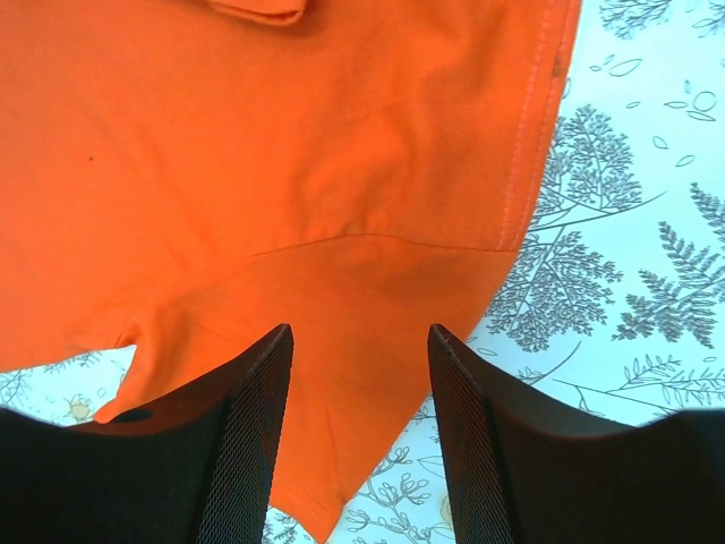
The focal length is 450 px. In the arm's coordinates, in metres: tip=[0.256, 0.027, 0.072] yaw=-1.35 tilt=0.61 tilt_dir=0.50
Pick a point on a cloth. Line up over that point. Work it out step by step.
Cloth: at (323, 170)
Spot straight below the gripper: (384, 282)
Error right in the image ≈ -0.028 m
Error up in the image ≈ 0.050 m
Image right, in the arm's axes = (cos(yaw), sin(yaw)) = (cos(-1.35), sin(-1.35)) = (0.219, -0.976)
Image up, in the arm's axes = (-sin(yaw), cos(yaw)) = (0.976, 0.219)
Move = error right × image right + error up × image up = -0.028 × (0.219, -0.976) + 0.050 × (0.976, 0.219) = (0.043, 0.038) m
Target = tip + move = (0.256, 0.027) + (0.043, 0.038) = (0.299, 0.065) m
Distance to move = √(0.043² + 0.038²) = 0.057 m
Lined up before the move (within 0.02 m)? 0.057 ≥ 0.02, so no
